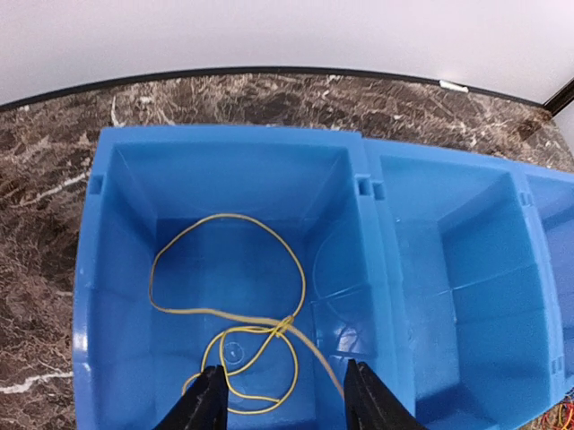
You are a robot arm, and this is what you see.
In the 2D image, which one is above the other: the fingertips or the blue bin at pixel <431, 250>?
the blue bin at pixel <431, 250>
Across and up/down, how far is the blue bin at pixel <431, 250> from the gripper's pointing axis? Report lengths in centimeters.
15.0 cm to the right, 6.0 cm down
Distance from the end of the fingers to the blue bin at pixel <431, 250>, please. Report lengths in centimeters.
~24.5 cm
